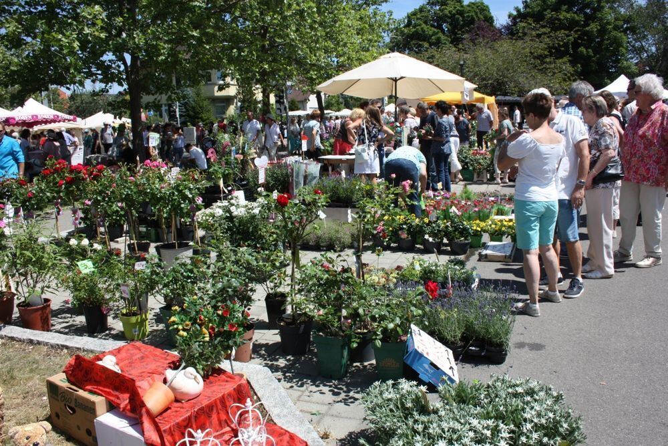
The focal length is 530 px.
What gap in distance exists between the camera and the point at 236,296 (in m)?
4.09

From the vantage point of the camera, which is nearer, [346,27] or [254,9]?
[254,9]

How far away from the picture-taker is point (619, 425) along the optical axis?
3207 millimetres

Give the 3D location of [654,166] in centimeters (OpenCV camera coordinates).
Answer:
(364, -64, 602)

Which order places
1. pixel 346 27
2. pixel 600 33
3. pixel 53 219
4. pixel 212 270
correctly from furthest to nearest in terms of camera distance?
pixel 600 33 → pixel 346 27 → pixel 53 219 → pixel 212 270

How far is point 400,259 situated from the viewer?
703 centimetres

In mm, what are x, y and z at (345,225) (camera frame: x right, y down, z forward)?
(175, 30, 7965)

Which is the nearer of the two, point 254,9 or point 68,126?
point 254,9

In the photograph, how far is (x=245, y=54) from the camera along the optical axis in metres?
11.4

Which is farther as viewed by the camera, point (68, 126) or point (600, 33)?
point (600, 33)

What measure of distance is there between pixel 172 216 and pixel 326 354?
4194mm

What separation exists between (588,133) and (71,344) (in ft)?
18.1

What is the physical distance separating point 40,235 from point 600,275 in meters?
6.03

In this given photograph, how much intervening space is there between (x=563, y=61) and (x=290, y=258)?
32877mm

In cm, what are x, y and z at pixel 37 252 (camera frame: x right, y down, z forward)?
(-280, 28, 501)

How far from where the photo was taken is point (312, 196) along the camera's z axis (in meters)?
4.79

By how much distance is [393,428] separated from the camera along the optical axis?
286cm

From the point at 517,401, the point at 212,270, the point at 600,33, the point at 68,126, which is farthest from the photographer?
the point at 600,33

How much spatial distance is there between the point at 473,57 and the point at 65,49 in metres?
25.9

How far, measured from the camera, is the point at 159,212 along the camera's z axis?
280 inches

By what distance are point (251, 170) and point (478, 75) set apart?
23.4 meters

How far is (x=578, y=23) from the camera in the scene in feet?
130

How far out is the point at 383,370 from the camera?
149 inches
